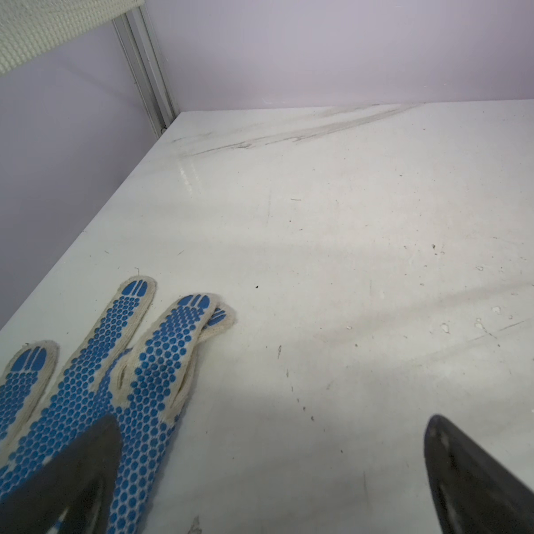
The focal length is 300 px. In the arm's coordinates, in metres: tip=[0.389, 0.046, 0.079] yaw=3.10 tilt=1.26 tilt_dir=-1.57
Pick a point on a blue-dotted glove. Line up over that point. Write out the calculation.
Blue-dotted glove: at (133, 384)
Spot straight below the gripper: (290, 484)
Error right in the picture ≈ -0.078 m
Error up in the picture ≈ 0.039 m
Picture right, in the arm's axes = (cos(yaw), sin(yaw)) = (cos(3.10), sin(3.10)) = (-0.999, 0.042)
Picture up, in the arm's axes = (-sin(yaw), cos(yaw)) = (-0.042, -0.999)
Move = error right × picture right + error up × picture up = -0.078 × (-0.999, 0.042) + 0.039 × (-0.042, -0.999) = (0.076, -0.042) m
Goal = tip + move = (0.389, 0.046) + (0.076, -0.042) = (0.465, 0.004) m
Distance to move = √(0.076² + (-0.042)²) = 0.087 m
Already lined up (within 0.02 m)? 0.087 ≥ 0.02, so no
